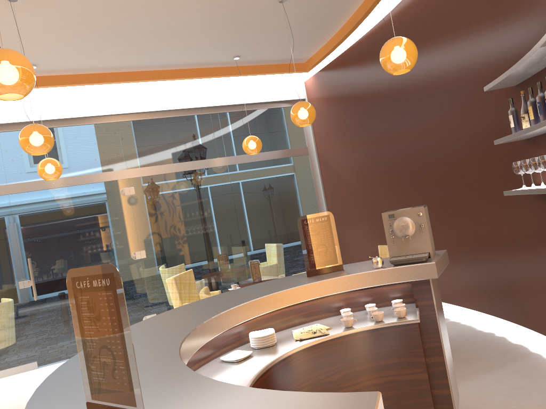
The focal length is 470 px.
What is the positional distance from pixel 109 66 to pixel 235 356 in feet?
17.4

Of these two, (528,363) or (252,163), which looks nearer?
(528,363)

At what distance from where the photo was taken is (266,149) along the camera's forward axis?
8233 millimetres

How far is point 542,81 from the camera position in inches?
135

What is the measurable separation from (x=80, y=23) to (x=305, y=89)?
4.28m

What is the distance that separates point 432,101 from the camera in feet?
17.6

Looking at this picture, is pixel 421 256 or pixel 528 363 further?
pixel 528 363

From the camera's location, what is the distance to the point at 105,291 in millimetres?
1218

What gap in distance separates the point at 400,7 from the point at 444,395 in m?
4.52

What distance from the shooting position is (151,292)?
7324mm

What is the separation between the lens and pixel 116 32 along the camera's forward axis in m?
5.58

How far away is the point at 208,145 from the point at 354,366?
568cm

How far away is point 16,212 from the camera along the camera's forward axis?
22.1ft

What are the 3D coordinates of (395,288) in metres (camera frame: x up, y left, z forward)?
(-0.56, -0.81, 3.13)

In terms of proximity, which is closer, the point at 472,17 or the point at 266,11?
the point at 472,17

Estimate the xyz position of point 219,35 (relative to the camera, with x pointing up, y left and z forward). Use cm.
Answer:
(223, 70, 622)

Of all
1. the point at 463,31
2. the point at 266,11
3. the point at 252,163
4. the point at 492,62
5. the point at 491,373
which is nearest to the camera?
the point at 491,373

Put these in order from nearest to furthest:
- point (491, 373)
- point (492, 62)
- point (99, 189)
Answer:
point (491, 373)
point (492, 62)
point (99, 189)

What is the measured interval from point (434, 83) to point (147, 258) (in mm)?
4800

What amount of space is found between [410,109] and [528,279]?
8.32 feet

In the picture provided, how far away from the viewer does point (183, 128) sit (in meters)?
7.73

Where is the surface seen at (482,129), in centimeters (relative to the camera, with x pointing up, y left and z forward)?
(72, -201, 453)

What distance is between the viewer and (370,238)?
735 cm
